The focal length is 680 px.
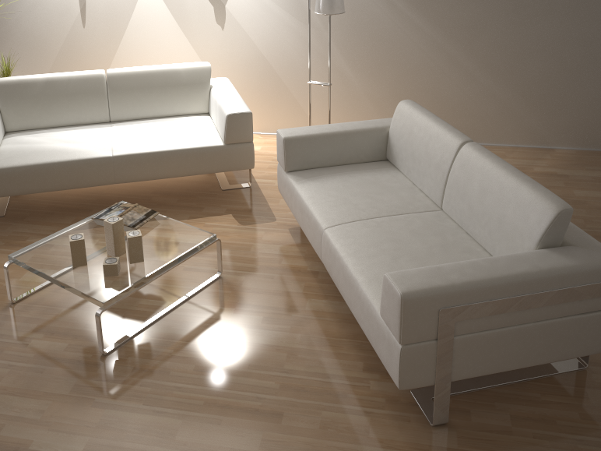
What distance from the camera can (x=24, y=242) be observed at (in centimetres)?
393

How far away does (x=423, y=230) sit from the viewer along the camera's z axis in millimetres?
3200

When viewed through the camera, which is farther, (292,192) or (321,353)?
(292,192)

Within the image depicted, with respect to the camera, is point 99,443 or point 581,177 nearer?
point 99,443

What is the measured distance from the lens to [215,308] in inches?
132

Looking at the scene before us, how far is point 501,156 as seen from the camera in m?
5.06

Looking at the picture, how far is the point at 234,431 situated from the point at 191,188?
7.16 ft

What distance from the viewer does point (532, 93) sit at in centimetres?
502

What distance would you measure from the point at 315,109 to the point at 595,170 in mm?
2041

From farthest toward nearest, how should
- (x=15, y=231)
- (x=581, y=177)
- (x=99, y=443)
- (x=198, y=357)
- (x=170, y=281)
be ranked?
1. (x=581, y=177)
2. (x=15, y=231)
3. (x=170, y=281)
4. (x=198, y=357)
5. (x=99, y=443)

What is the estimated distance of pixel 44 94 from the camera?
4418 mm

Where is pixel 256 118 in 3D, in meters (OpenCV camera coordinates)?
(-0.35, -0.85, 5.46)

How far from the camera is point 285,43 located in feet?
16.8

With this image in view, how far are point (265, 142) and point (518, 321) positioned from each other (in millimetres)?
3079

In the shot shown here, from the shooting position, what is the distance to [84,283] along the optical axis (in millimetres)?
3088

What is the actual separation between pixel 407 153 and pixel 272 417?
5.27 ft

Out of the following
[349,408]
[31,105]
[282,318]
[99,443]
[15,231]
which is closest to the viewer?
[99,443]

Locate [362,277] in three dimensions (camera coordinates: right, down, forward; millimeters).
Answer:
(250, 205, 2884)

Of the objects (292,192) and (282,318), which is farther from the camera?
(292,192)

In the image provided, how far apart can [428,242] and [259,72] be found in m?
2.67

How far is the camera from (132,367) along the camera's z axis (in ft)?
9.81

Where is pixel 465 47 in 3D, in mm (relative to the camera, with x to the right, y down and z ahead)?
(1222, -1295, 4939)

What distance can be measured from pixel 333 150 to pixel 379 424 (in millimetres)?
1627
